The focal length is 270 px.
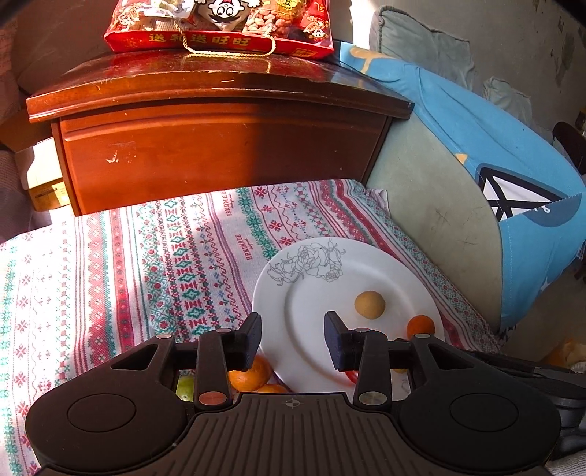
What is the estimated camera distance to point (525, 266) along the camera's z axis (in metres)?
0.229

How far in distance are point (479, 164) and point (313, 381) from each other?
0.998 ft

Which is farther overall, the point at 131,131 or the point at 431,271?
the point at 431,271

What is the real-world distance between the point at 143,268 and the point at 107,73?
22.2 cm

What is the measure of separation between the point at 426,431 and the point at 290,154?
350mm

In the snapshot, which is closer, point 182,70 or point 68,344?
point 68,344

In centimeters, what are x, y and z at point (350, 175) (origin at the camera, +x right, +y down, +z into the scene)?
(9.2, -12.6, 42.5)

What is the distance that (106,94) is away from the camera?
0.597 ft

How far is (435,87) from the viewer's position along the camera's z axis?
0.965 ft

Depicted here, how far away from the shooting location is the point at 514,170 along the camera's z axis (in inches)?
8.86

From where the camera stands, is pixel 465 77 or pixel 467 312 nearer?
pixel 467 312

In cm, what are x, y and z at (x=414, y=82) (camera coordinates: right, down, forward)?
(18.0, -25.6, 32.2)

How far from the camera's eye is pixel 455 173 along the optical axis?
0.989ft

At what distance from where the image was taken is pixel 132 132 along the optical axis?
0.238 meters

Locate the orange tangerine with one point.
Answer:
[253,377]

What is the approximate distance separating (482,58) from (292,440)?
117.7 centimetres

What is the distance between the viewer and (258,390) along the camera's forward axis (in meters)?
0.183

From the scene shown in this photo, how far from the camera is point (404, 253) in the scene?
344 mm
